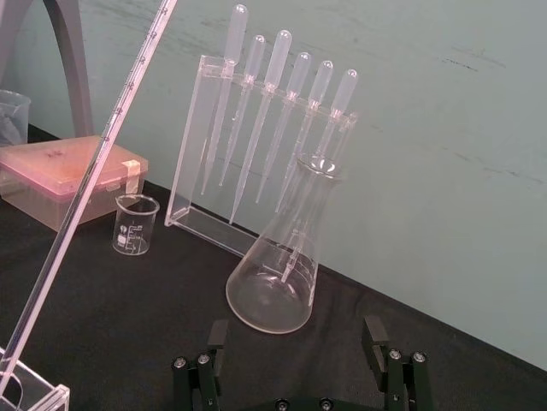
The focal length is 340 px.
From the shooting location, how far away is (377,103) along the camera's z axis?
0.584 metres

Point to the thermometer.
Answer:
(85,196)

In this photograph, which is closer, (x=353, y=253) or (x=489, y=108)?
(x=489, y=108)

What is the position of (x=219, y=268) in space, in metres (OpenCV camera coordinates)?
(-0.061, 0.061, 0.355)

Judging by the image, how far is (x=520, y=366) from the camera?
0.372 m

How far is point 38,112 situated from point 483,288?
42.88 inches

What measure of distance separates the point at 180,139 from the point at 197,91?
42.9cm

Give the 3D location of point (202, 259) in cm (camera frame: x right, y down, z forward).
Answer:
(-8.0, 5.1, 36.0)

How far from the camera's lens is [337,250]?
693 millimetres

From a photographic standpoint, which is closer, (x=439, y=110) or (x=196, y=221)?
(x=196, y=221)

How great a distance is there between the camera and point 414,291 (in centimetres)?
66.8

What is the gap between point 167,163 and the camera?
76.3 centimetres

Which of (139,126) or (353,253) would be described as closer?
(353,253)

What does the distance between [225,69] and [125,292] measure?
0.751 feet

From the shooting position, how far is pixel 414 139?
1.909ft

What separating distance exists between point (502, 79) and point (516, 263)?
1.033ft

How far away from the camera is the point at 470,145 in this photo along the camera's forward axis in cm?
55.8

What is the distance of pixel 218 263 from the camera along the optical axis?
1.187 ft
